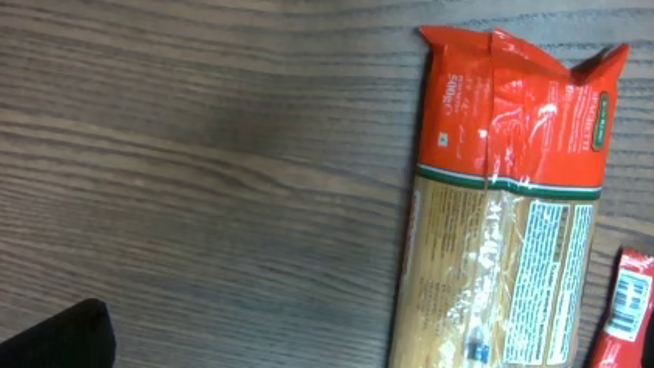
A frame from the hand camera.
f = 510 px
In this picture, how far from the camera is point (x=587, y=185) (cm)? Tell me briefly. Looks like 20.6 centimetres.
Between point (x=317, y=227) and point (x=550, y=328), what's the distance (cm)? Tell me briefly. My estimate is 11.8 centimetres.
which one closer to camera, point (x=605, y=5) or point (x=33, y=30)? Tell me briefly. Point (x=605, y=5) sits closer.
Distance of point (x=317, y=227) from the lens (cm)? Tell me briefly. 25.7 centimetres, roughly.
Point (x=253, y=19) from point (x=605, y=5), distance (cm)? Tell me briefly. Close to 16.6 centimetres.
